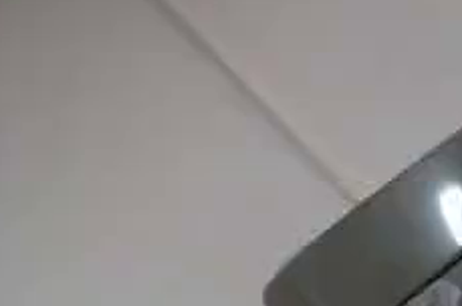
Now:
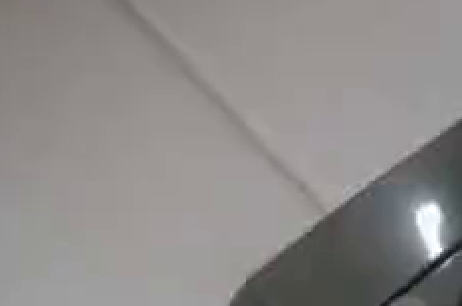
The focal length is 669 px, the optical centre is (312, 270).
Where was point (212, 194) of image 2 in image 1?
[239, 181]
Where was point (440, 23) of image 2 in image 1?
out of view
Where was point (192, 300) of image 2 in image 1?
[221, 286]
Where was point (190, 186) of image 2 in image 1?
[217, 173]
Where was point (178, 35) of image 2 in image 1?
[203, 22]
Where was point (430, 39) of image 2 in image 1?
[456, 23]
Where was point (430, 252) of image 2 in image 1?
out of view
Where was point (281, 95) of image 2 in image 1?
[306, 81]
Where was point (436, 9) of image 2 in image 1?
out of view
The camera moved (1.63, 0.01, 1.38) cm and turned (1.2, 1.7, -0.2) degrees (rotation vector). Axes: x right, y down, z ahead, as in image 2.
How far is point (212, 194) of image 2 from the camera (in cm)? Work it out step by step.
Match in image 1: (239, 181)
Lens distortion: small
With the camera's turn undone = (239, 181) rotated by (-1.2, -1.7, 0.2) degrees = (219, 195)
Shift in x = 219 − 212 = 7 px, too small to triangulate
Depth ≈ 179.0 cm
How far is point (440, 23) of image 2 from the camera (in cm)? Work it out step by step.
Match in image 1: out of view, so can't triangulate
Depth ≈ 200.7 cm
